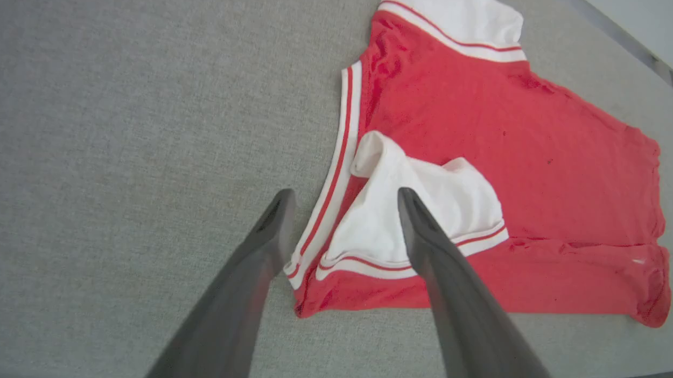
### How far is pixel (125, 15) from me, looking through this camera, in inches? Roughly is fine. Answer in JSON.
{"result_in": 6}

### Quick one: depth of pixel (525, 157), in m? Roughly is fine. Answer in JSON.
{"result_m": 0.25}

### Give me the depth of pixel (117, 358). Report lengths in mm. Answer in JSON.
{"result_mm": 153}

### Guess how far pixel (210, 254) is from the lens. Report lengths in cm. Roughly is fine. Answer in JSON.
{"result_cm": 17}

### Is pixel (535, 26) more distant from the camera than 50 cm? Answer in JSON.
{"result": false}

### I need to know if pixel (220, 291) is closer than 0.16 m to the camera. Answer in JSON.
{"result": true}

